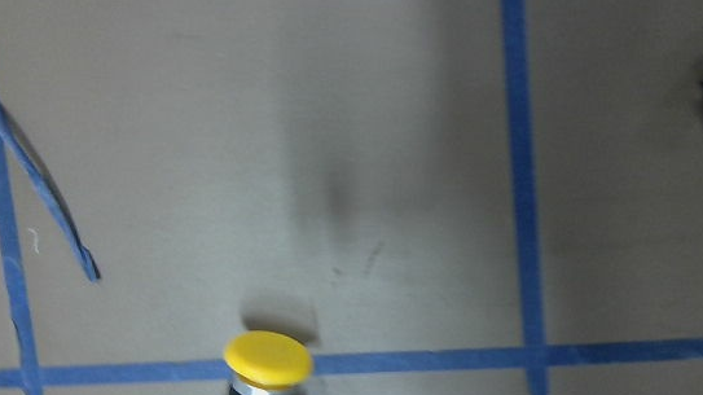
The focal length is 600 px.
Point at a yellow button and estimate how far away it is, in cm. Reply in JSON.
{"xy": [272, 363], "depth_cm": 25.3}
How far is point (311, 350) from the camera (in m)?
0.282
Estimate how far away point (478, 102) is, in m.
0.261
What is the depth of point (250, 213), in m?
0.274
